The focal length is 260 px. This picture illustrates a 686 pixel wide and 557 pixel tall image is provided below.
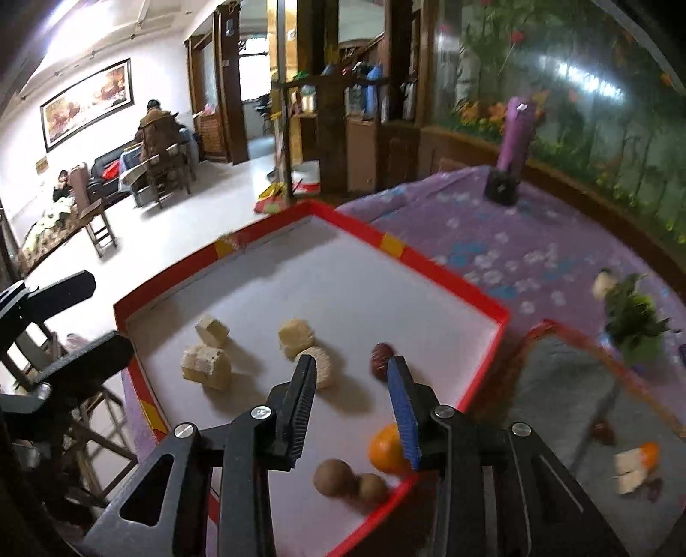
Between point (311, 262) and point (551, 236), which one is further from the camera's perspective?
point (551, 236)

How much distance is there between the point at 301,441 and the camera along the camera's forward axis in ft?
0.251

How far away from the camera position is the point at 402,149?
129.9cm

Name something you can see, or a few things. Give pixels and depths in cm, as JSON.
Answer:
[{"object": "grey mat", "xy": [565, 386], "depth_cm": 16.3}, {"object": "red-rimmed white tray", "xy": [390, 244], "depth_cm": 26.4}, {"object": "orange", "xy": [383, 447], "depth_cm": 12.7}, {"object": "dark red date", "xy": [380, 356], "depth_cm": 18.0}]

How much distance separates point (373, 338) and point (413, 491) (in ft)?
0.388

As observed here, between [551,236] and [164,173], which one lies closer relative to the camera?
[551,236]

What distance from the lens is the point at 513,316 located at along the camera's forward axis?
233 millimetres

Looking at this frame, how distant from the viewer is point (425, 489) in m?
0.122

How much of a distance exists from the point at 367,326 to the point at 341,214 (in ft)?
0.477

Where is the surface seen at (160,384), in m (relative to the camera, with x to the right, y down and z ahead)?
(-0.147, 0.069, 0.158)

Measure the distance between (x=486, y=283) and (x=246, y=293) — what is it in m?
0.251

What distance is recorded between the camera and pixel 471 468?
0.168 ft

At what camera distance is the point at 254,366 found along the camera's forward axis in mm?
179

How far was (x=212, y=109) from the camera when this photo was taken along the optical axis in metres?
2.811

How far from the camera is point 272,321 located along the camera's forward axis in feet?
0.687

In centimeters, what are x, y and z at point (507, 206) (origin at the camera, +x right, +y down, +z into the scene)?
(30.6, -17.1, 42.4)

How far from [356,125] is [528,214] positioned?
45.23 inches

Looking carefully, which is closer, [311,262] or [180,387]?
[180,387]
